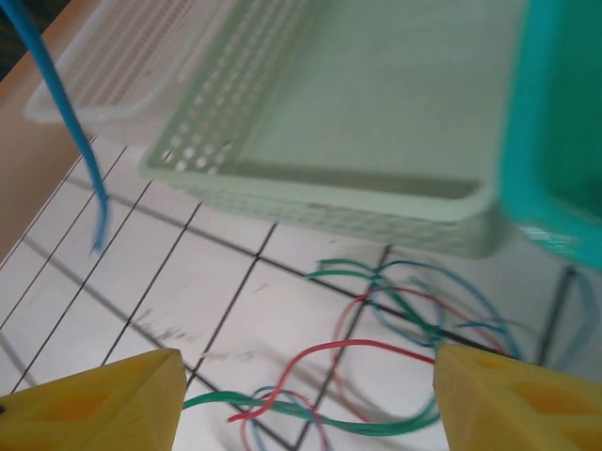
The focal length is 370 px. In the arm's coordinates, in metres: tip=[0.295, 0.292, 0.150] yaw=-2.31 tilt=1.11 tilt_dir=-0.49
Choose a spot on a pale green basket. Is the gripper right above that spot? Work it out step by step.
Pale green basket: pixel (341, 116)
Going straight down, the gripper lands at: (425, 420)
Error right in the picture: about -0.024 m
Error up in the picture: about 0.240 m
Picture right, in the arm's axes = (cos(yaw), sin(yaw)) = (cos(-2.31), sin(-2.31)) = (-0.674, -0.739)
Picture up, in the arm's axes = (-sin(yaw), cos(yaw)) = (0.739, -0.674)
Move = error right * picture right + error up * picture up = -0.024 * (-0.674, -0.739) + 0.240 * (0.739, -0.674) = (0.194, -0.144) m
New position = tip + move = (0.295, 0.292) + (0.194, -0.144) = (0.489, 0.148) m
Distance to move = sqrt(0.194^2 + (-0.144)^2) = 0.242 m
Lined up (within 0.02 m)? 0.242 >= 0.02, so no
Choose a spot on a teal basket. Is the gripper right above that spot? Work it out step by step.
Teal basket: pixel (552, 152)
Going straight down, the gripper lands at: (425, 420)
Error right in the picture: about 0.082 m
Error up in the picture: about 0.079 m
Picture right, in the arm's axes = (cos(yaw), sin(yaw)) = (cos(-2.31), sin(-2.31)) = (-0.674, -0.739)
Picture up, in the arm's axes = (-sin(yaw), cos(yaw)) = (0.739, -0.674)
Move = error right * picture right + error up * picture up = 0.082 * (-0.674, -0.739) + 0.079 * (0.739, -0.674) = (0.003, -0.114) m
New position = tip + move = (0.295, 0.292) + (0.003, -0.114) = (0.298, 0.178) m
Distance to move = sqrt(0.003^2 + (-0.114)^2) = 0.114 m
Lined up (within 0.02 m)? 0.114 >= 0.02, so no
